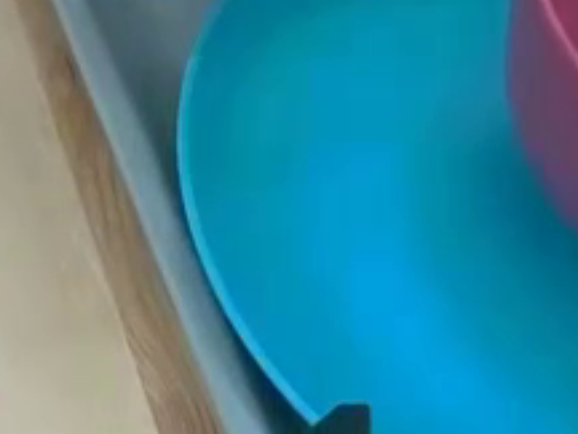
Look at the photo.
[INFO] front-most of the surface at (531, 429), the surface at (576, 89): the surface at (576, 89)
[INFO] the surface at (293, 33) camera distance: 290 millimeters
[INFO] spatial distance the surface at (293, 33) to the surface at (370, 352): 109 millimeters
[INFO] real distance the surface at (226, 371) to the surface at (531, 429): 89 millimeters
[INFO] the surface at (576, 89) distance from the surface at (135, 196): 121 millimeters
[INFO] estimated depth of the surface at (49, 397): 231 millimeters
